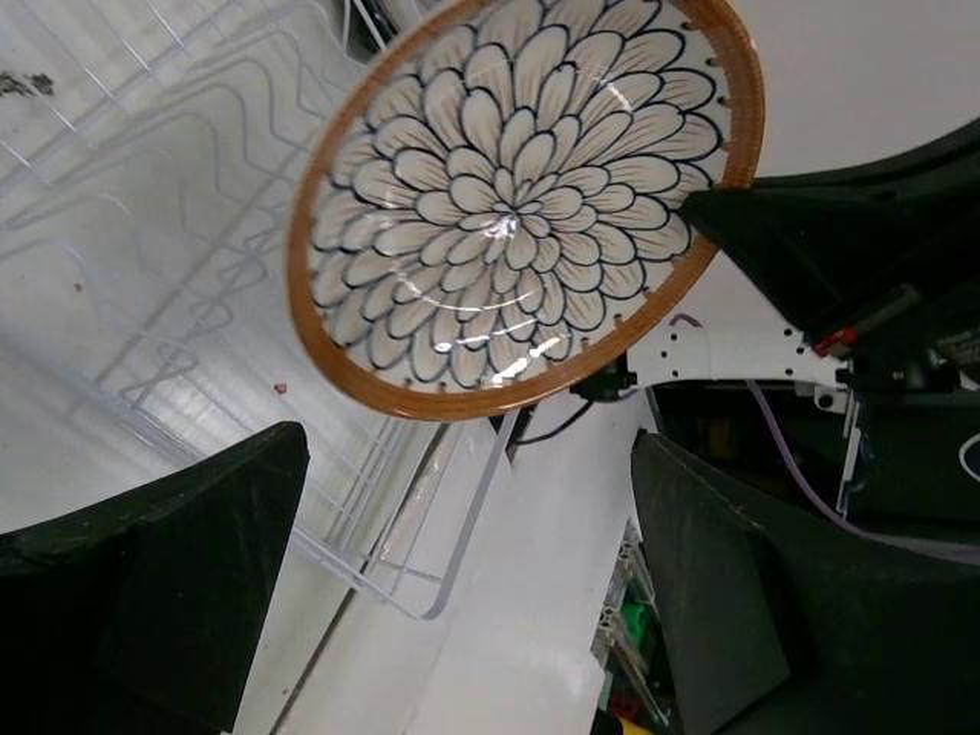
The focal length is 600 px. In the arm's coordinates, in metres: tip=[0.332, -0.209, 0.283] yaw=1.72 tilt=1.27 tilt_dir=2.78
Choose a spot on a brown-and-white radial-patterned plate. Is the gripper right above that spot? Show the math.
Brown-and-white radial-patterned plate: at (487, 238)
Where the gripper would land: (17, 434)
Error right in the picture ~ 0.096 m
Error up in the picture ~ 0.090 m
Picture right, in the arm's axes = (cos(yaw), sin(yaw)) = (cos(1.72), sin(1.72)) = (-0.149, 0.989)
Picture up, in the arm's axes = (-sin(yaw), cos(yaw)) = (-0.989, -0.149)
Move = error right * picture right + error up * picture up = 0.096 * (-0.149, 0.989) + 0.090 * (-0.989, -0.149) = (-0.103, 0.082) m
Goal = tip + move = (0.332, -0.209) + (-0.103, 0.082) = (0.229, -0.127) m
Distance to move = sqrt((-0.103)**2 + 0.082**2) = 0.132 m
Lined up (within 0.02 m)? 0.132 >= 0.02, so no
